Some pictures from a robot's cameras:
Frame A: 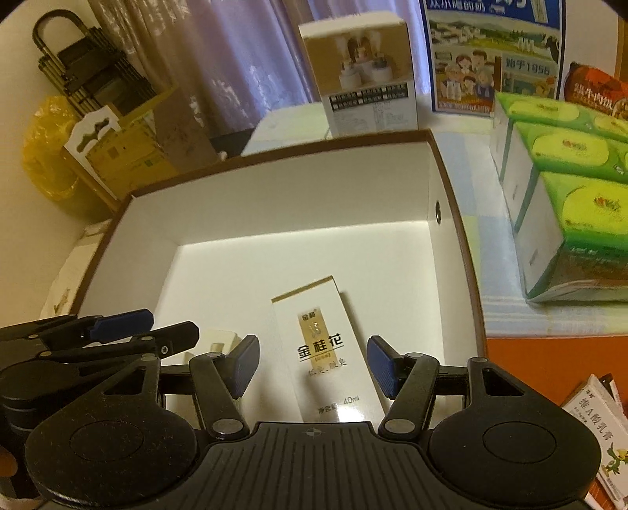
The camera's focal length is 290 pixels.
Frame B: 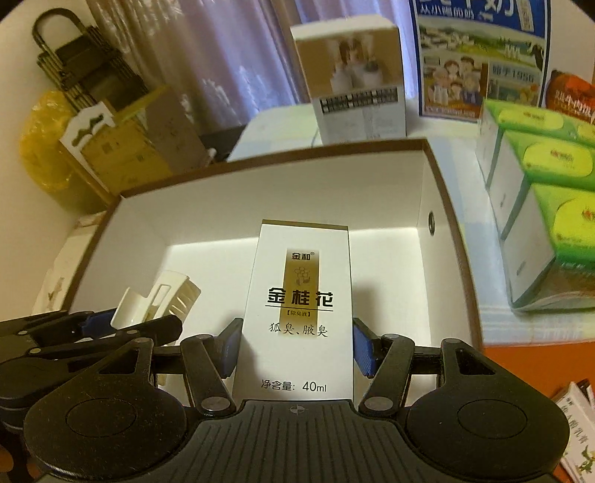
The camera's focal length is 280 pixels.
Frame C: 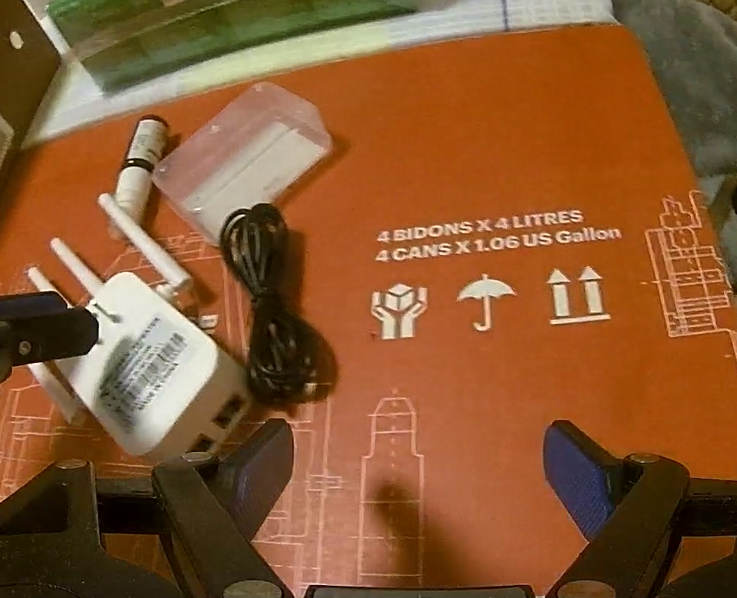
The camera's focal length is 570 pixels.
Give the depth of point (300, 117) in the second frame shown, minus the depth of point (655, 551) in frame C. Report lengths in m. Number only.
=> 0.422
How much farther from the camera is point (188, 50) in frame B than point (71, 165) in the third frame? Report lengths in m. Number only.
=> 0.720
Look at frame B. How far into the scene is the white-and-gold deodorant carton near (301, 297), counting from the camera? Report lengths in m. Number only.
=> 0.140
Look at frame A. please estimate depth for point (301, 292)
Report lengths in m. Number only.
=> 0.260
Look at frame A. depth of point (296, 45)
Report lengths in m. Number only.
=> 1.028
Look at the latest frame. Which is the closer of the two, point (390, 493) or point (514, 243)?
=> point (390, 493)
